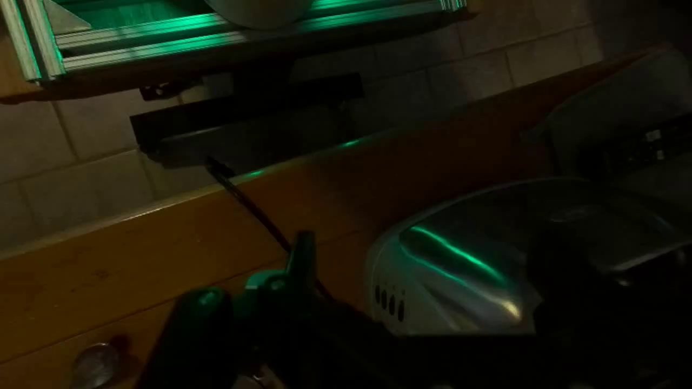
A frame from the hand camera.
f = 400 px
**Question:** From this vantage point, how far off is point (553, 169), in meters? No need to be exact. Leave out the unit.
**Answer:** 0.44

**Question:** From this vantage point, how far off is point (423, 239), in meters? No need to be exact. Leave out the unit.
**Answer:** 0.34

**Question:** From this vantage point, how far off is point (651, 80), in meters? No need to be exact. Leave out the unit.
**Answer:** 0.45

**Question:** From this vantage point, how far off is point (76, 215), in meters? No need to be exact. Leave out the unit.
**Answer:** 1.08

